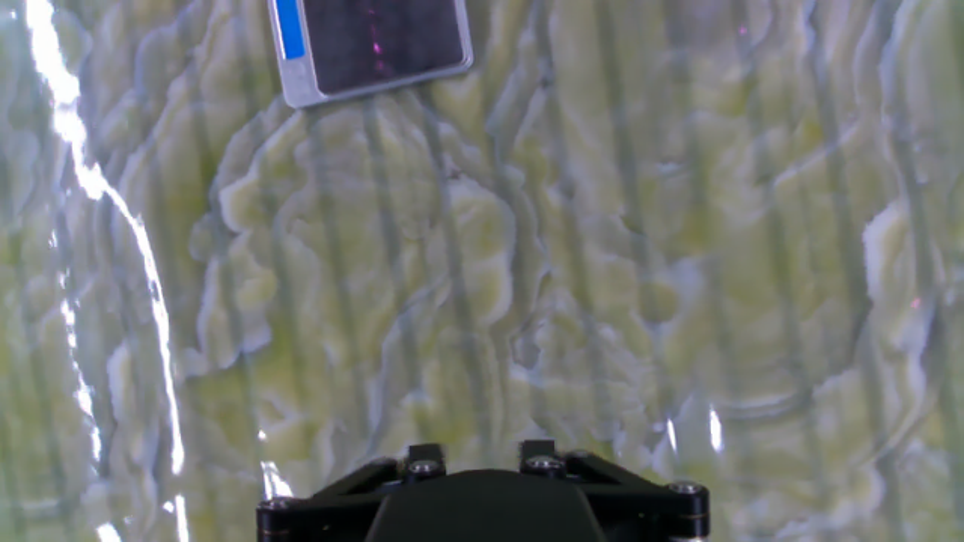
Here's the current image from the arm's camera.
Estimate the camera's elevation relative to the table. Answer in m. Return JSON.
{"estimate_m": 0.443}
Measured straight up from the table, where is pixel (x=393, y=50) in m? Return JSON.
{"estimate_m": 0.016}
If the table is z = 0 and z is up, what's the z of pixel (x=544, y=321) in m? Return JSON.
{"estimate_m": 0.000}
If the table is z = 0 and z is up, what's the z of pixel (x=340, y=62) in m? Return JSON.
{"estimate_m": 0.016}
